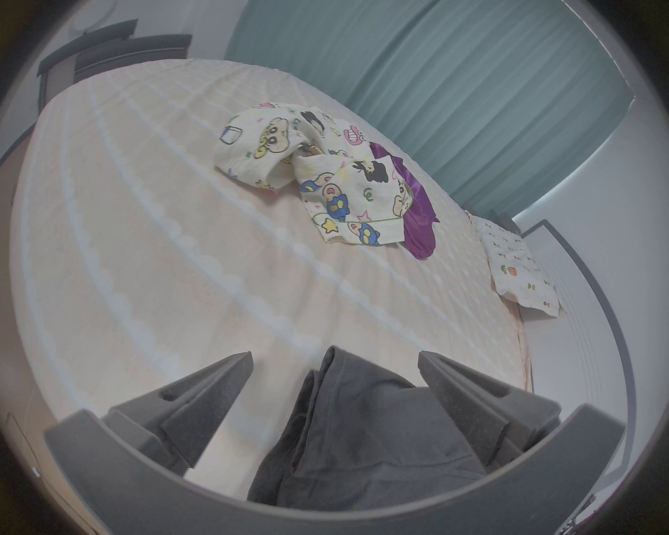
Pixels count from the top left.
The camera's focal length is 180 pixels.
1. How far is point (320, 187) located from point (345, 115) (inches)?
32.5 in.
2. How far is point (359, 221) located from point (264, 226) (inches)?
5.6 in.
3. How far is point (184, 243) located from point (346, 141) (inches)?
11.7 in.
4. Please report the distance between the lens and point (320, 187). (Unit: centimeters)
21.9 cm.
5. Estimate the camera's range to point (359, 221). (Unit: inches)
10.6 in.
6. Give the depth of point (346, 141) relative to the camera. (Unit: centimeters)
28.3 cm.
